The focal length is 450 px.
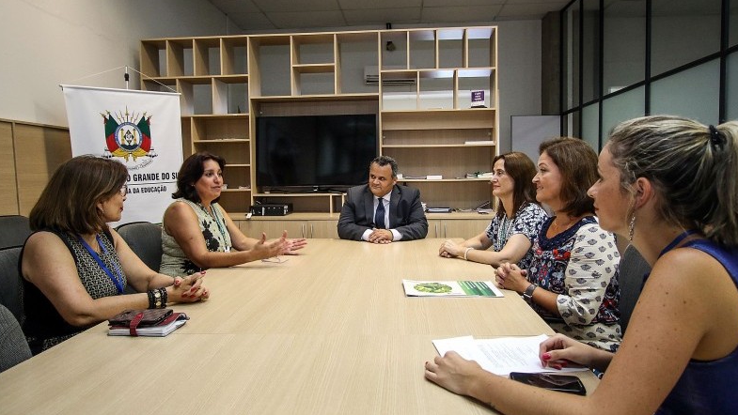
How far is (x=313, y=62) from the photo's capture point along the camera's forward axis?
22.2ft

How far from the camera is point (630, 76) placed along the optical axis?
4.62 metres

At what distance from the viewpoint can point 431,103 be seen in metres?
6.45

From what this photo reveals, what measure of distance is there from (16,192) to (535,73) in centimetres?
613

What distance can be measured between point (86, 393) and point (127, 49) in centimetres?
434

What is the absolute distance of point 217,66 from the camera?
20.0ft

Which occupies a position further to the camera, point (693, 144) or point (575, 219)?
point (575, 219)

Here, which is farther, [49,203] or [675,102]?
[675,102]

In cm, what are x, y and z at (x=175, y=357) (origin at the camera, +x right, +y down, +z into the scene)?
(-53, 41, 125)

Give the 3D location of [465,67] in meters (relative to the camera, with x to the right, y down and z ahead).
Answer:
(1.03, -1.50, 4.84)

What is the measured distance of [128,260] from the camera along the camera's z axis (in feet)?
6.82

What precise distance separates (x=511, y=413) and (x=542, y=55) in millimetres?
6420

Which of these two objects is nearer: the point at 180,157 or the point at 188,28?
the point at 180,157

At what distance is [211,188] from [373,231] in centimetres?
115

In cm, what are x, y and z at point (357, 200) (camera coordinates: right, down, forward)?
(-9, -6, 364)

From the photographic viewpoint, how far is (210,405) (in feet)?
3.25

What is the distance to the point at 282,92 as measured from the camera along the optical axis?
675 cm

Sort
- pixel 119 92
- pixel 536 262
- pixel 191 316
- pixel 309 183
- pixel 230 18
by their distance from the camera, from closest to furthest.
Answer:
pixel 191 316 → pixel 536 262 → pixel 119 92 → pixel 309 183 → pixel 230 18

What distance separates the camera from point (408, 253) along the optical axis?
277cm

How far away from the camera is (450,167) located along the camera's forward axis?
5.38m

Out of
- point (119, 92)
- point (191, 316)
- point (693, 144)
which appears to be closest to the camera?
point (693, 144)

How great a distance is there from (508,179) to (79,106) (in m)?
3.21

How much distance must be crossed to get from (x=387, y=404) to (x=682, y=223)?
70cm
